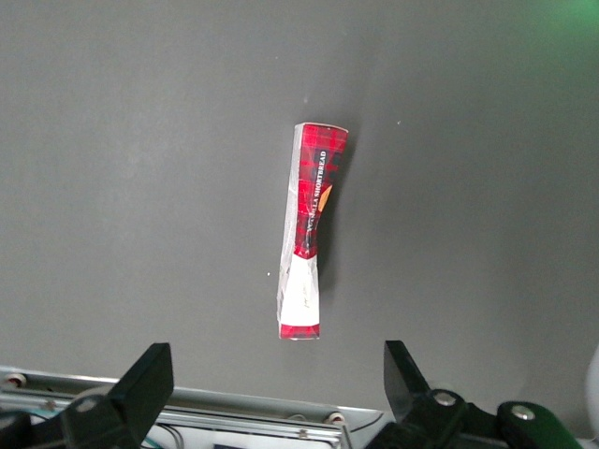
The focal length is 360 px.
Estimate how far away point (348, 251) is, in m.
0.463
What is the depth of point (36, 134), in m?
0.380
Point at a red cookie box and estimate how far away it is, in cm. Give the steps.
Pixel: (309, 229)
Opposite edges: (298, 338), (322, 124)
Apparent size = √((322 − 298)² + (338 − 124)²) = 215 px
Physical size ≈ 20.7 cm
Depth = focal length × physical size ÷ apparent size = 360 × 20.7 ÷ 215 = 34.7 cm
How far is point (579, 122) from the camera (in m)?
0.462
